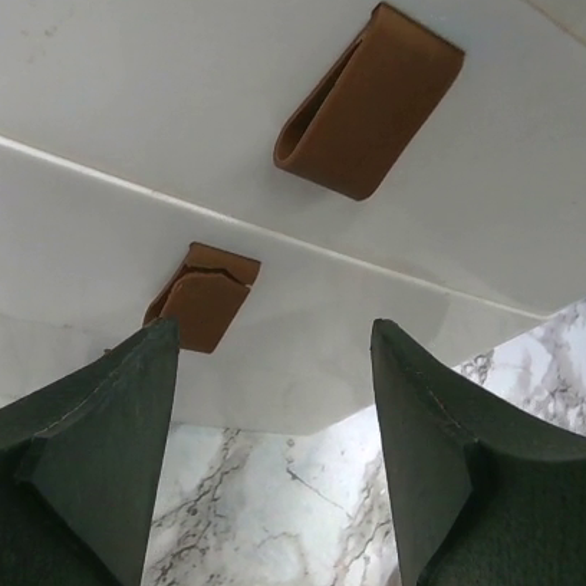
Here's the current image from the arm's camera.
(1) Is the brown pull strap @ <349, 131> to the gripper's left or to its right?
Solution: right
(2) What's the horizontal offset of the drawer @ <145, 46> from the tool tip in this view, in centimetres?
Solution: left 2.1
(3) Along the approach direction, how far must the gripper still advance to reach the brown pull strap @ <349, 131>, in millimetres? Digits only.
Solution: 7
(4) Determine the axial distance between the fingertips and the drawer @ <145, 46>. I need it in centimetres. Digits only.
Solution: 1.2
